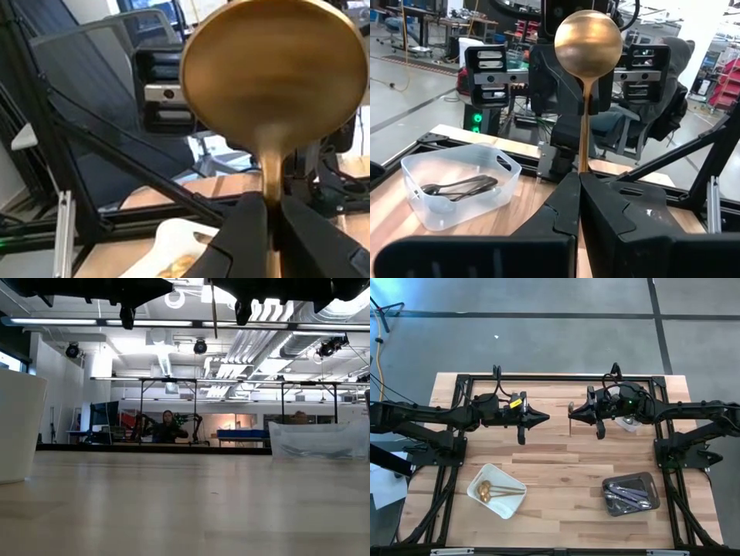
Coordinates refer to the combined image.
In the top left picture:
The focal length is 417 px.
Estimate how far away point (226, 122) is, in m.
0.116
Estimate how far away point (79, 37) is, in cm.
204.5
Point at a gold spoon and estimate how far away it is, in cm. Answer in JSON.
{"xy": [272, 63], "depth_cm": 10.9}
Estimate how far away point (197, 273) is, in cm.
6.5
